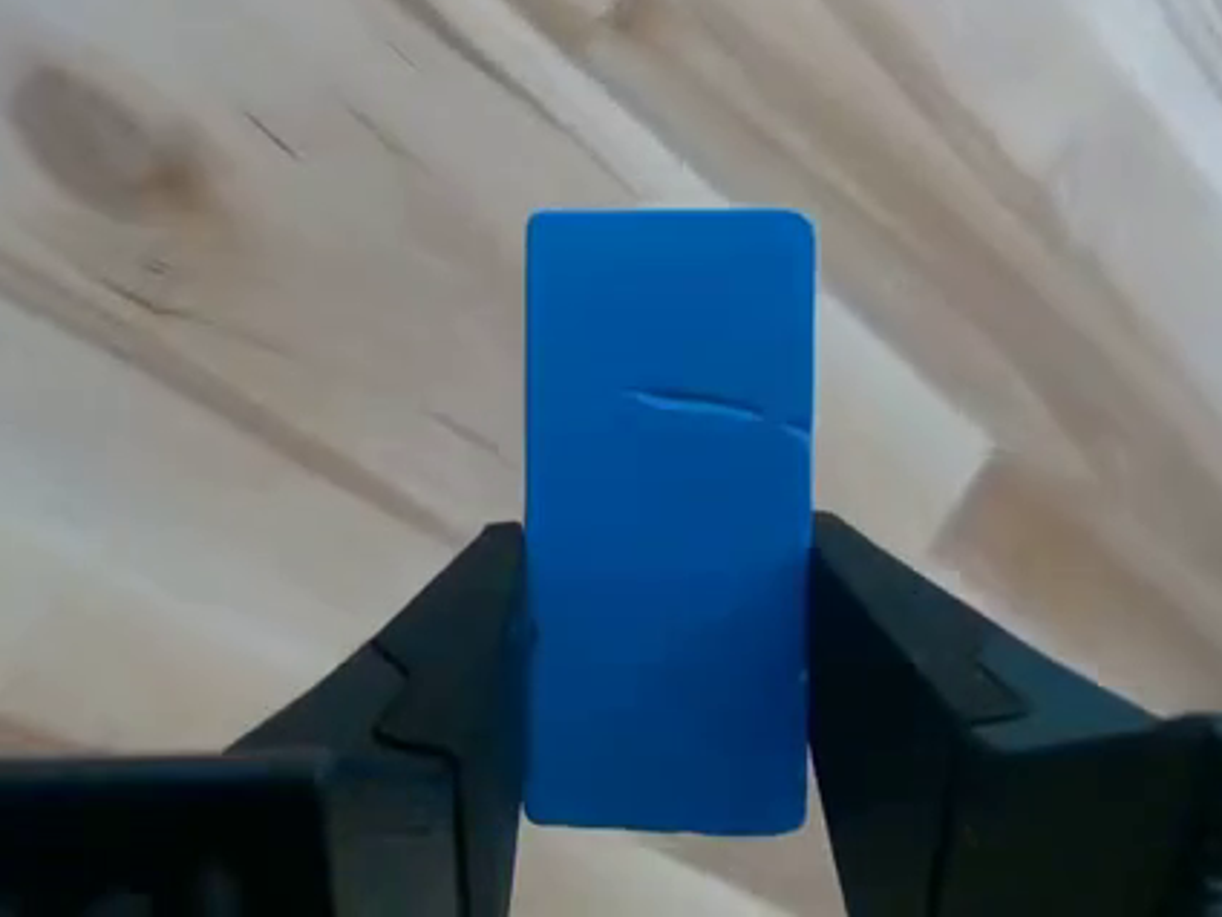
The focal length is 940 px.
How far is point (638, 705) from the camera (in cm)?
9.2
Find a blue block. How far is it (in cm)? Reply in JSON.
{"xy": [670, 292], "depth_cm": 9.2}
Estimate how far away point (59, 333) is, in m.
0.165
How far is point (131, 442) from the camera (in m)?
0.173
